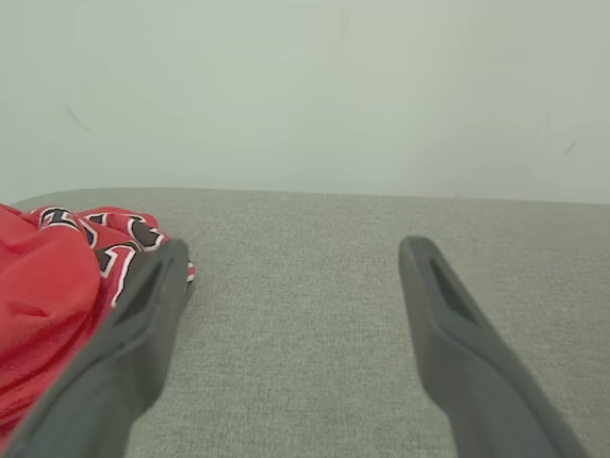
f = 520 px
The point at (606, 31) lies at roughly 21.3 inches from the camera.
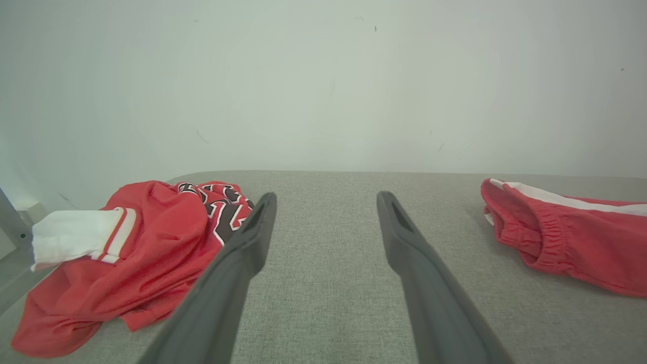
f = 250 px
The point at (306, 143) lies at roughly 23.0 inches from the camera.
